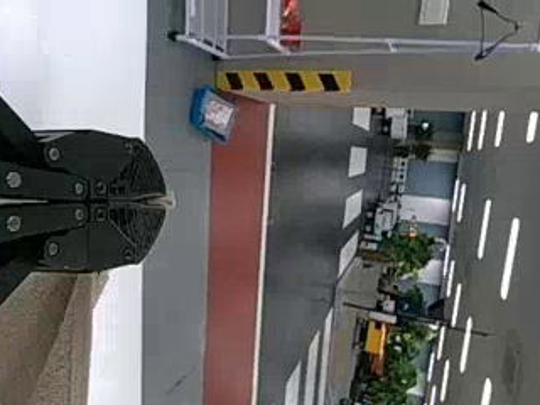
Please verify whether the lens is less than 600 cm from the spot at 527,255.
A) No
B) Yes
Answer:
B) Yes
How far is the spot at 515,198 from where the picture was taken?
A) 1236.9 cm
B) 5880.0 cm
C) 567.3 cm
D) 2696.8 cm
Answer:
C) 567.3 cm
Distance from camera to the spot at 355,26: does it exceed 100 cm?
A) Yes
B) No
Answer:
A) Yes
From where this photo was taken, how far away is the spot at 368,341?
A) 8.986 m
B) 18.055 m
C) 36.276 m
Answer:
A) 8.986 m
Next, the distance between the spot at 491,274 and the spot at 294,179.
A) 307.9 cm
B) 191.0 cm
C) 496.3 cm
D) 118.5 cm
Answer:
C) 496.3 cm
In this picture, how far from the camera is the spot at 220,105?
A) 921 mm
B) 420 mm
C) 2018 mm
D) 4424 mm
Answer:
C) 2018 mm
